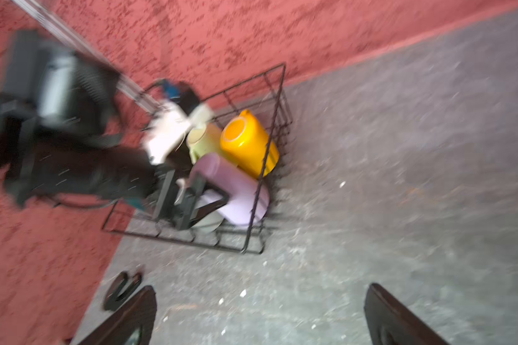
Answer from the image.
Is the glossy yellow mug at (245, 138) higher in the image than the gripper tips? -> Yes.
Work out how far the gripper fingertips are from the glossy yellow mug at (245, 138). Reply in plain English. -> Distance from the claw tips to the glossy yellow mug at (245, 138) is estimated at 0.292 metres.
